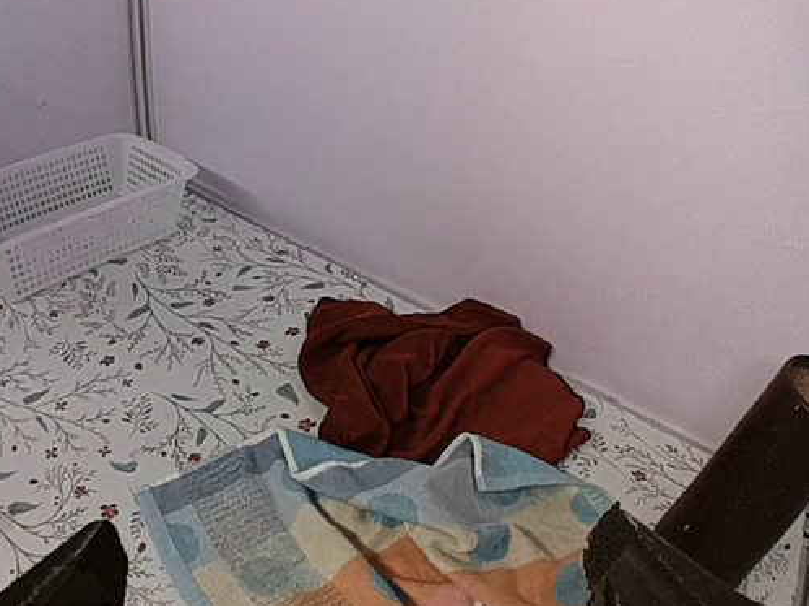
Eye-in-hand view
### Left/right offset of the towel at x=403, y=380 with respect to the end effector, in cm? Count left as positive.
-5.0

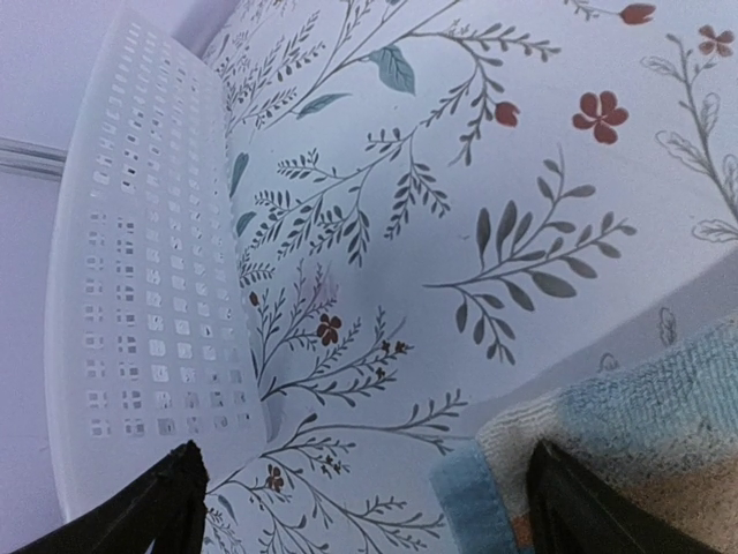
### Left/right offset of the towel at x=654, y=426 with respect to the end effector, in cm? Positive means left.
-7.1

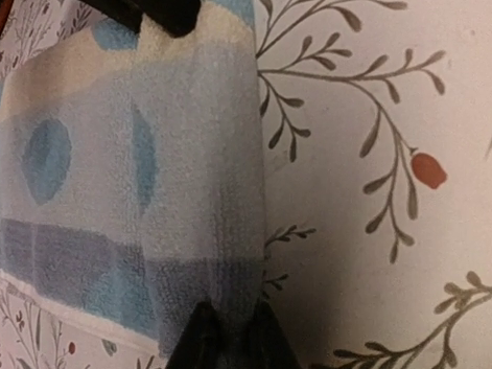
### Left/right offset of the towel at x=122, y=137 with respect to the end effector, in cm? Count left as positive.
+4.0

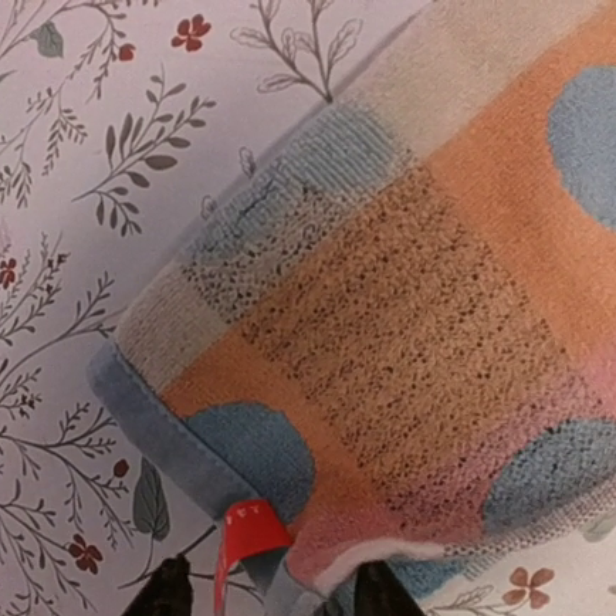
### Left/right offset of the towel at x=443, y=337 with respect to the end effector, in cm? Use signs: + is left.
-4.0

